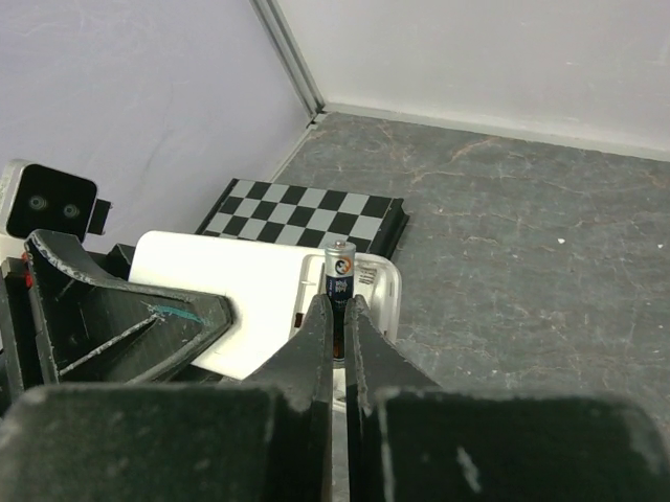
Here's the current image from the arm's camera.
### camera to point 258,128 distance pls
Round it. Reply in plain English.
It's 82 centimeters away.

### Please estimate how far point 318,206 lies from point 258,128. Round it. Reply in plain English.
I get 26 centimeters.

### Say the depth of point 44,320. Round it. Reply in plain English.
Estimated at 20 centimeters.

